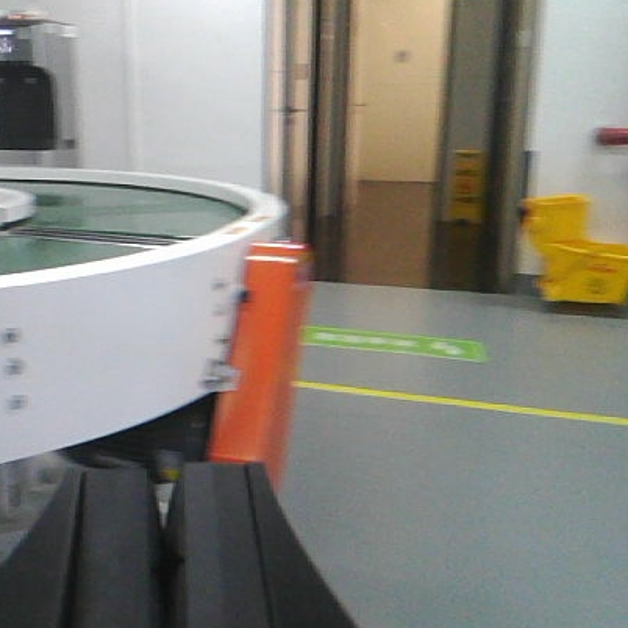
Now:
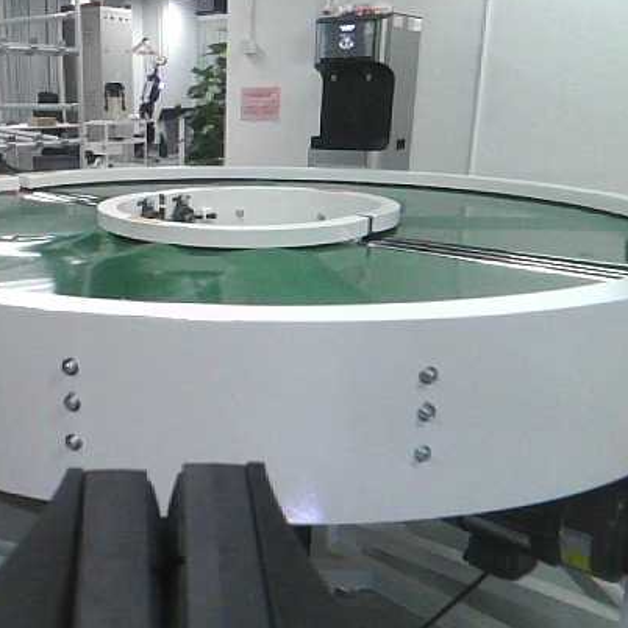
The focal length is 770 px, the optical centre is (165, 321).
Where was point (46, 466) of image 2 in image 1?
out of view
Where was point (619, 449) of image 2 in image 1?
[182, 379]
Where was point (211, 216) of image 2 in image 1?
out of view
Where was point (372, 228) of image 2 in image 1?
[5, 219]
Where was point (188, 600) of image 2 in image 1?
on the gripper
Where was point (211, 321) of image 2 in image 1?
out of view
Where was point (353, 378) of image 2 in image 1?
out of view
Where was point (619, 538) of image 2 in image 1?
[197, 450]
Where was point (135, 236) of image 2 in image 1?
out of view
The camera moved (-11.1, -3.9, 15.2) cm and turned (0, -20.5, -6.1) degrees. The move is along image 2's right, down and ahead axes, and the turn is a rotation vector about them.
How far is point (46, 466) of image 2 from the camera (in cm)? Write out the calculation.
In image 1: out of view, so can't triangulate
Depth by eye ≈ 81.6 cm
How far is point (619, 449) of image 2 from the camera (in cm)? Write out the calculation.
In image 1: (182, 379)
Lens distortion: small
Corrected for the turn = (182, 379) rotated by (0, 20.5, 6.1) degrees = (465, 400)
Shift in x = 465 - 619 = -154 px
Pixels from centre = 465 - 165 = 300 px
Depth = (focal length · move right - pixels from centre · move ahead) / shift = (770 · (-11.1) - 300 · 15.2) / (-154) = (-8547 - 4560) / (-154) = -13107 / (-154) = 85.1 cm
